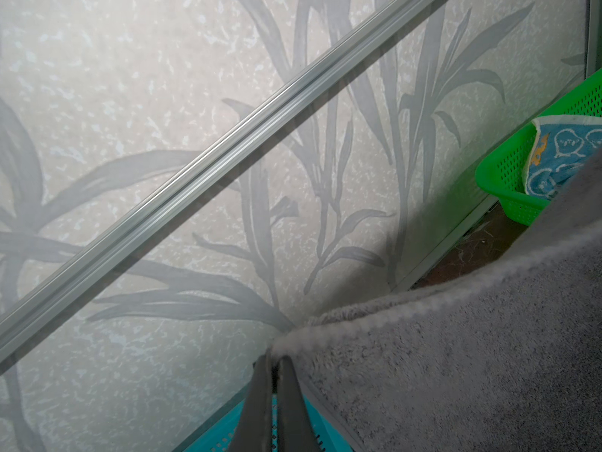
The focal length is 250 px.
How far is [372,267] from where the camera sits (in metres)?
0.496

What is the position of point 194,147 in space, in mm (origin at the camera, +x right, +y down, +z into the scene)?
(-129, -88, 294)

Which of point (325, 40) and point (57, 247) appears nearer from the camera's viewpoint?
point (57, 247)

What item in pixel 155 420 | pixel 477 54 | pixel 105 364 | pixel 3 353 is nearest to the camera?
pixel 3 353

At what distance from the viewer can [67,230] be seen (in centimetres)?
25.5

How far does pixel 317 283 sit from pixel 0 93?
437 millimetres

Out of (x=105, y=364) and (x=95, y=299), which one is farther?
(x=105, y=364)

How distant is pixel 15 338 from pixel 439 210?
2.133ft

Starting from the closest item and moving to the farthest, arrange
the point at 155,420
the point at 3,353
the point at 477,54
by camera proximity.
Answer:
the point at 3,353 < the point at 155,420 < the point at 477,54

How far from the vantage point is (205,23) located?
26.3cm

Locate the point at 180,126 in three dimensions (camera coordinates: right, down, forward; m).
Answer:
(-0.140, -0.107, 0.280)

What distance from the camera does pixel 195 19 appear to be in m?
0.258

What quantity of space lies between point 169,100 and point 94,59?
2.80 inches

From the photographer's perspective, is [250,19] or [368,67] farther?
[368,67]

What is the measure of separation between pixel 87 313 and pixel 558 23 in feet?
2.975

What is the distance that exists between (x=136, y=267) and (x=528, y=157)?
64.3 centimetres

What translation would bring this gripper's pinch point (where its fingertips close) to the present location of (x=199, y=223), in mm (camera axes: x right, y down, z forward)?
(-123, -54, 228)

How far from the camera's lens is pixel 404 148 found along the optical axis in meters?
0.448

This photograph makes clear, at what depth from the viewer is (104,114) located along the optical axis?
243mm

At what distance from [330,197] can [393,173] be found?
0.128 meters

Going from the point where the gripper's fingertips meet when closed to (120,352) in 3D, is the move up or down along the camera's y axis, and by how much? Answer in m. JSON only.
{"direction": "down", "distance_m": 0.109}

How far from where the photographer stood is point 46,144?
8.94 inches

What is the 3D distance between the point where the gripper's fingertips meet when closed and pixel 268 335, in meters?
0.362

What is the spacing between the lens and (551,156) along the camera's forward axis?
50.4 centimetres

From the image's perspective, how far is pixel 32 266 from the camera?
0.248 m

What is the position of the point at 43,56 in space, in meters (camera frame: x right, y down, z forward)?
(-0.237, -0.145, 0.209)

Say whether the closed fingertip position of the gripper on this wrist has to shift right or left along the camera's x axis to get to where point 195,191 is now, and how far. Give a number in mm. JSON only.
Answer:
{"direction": "left", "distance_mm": 107}
